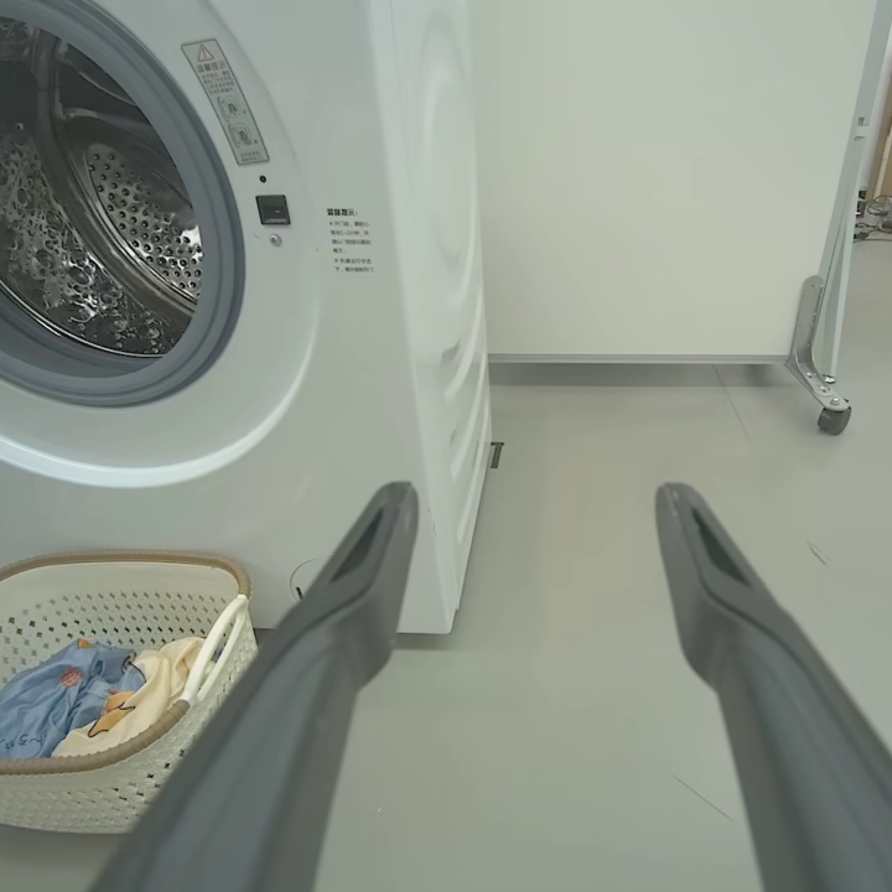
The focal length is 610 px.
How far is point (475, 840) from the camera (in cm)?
50.7
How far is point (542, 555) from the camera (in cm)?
80.6
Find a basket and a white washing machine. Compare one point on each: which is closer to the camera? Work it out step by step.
Basket: at (130, 599), depth ≈ 62.1 cm
White washing machine: at (141, 187), depth ≈ 70.2 cm
Comparison: 62.1 < 70.2
Closer: basket
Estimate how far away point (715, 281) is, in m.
1.073
